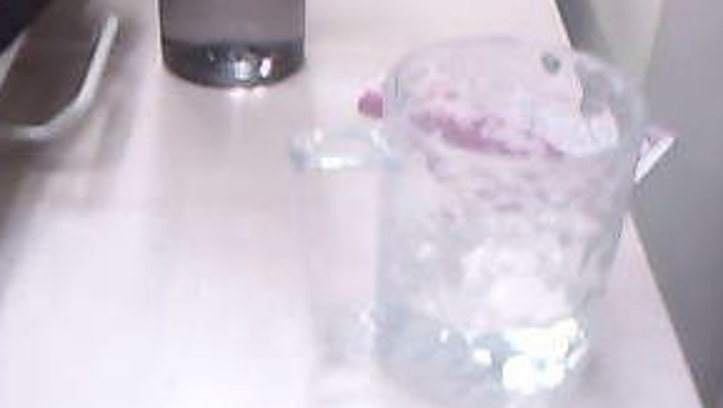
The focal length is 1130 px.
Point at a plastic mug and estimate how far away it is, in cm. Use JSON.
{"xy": [481, 183], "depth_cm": 30.8}
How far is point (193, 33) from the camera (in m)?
0.529
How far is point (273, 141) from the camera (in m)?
0.498
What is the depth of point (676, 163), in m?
0.575
